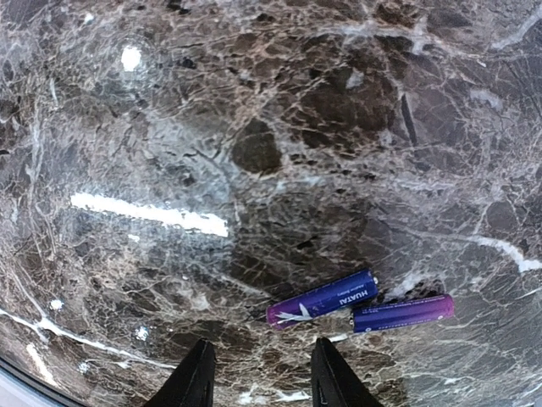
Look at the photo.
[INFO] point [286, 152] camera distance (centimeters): 8.8
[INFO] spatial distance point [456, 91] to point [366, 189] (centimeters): 4.5
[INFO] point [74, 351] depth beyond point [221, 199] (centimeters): 5.4
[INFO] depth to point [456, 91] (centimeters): 7.4
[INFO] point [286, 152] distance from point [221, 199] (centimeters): 2.7
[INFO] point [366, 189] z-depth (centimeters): 9.0
